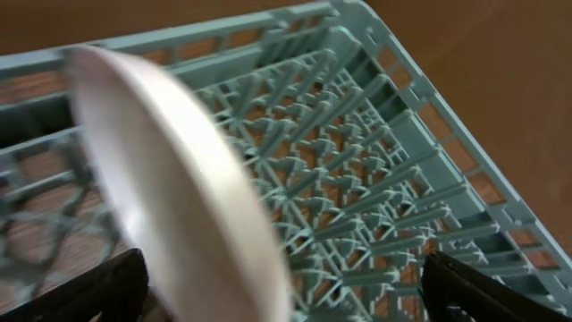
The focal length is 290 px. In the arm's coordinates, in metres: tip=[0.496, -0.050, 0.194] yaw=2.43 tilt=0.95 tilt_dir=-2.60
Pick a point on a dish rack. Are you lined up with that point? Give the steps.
Dish rack: at (375, 153)
Spot straight below the gripper: (196, 287)
Gap right in the picture ≈ 0.213 m
Gap up in the picture ≈ 0.174 m
Picture right, in the arm's axes = (cos(yaw), sin(yaw)) = (cos(2.43), sin(2.43)) = (-0.757, 0.653)
Picture up, in the arm's axes = (-sin(yaw), cos(yaw)) = (-0.653, -0.757)
Move = gap right × picture right + gap up × picture up = 0.213 × (-0.757, 0.653) + 0.174 × (-0.653, -0.757) = (-0.275, 0.007) m
Target = tip + move = (0.496, -0.050) + (-0.275, 0.007) = (0.221, -0.043) m
Distance to move = √((-0.275)² + 0.007²) = 0.275 m
Lined up (within 0.02 m)? 0.275 ≥ 0.02, so no
